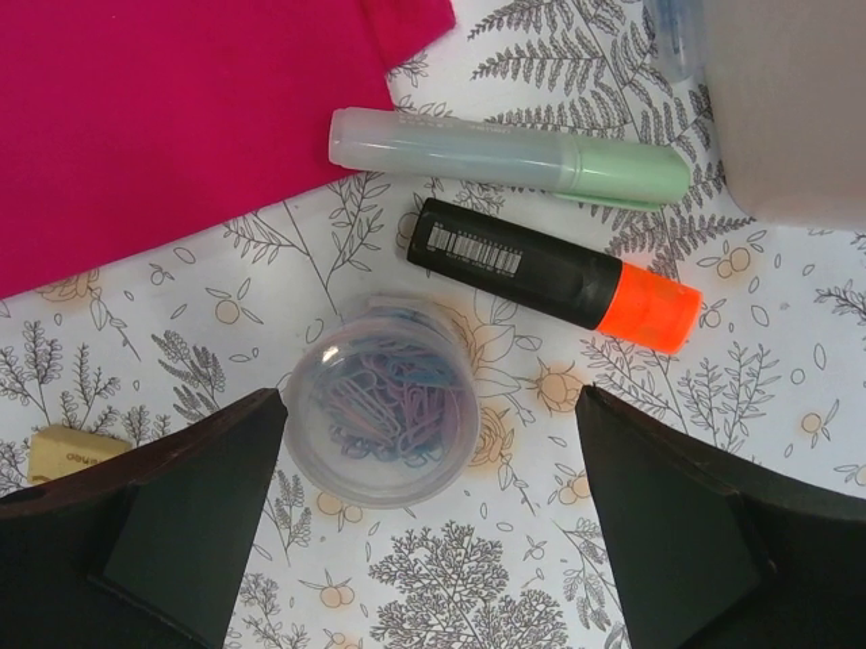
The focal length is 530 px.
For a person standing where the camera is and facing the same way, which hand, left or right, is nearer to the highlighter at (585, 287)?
right
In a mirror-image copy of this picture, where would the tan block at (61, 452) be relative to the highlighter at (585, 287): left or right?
right
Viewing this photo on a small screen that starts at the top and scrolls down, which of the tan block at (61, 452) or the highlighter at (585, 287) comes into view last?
the tan block
